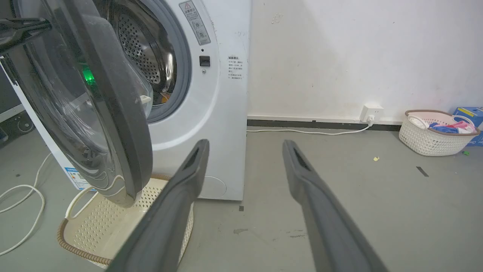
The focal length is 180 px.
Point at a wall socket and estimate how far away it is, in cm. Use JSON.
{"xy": [371, 108], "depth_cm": 97.0}
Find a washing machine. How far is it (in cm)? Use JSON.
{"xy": [173, 98], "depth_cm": 44.9}
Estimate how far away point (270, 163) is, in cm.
83.2
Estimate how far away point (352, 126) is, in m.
1.044
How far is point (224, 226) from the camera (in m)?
0.588
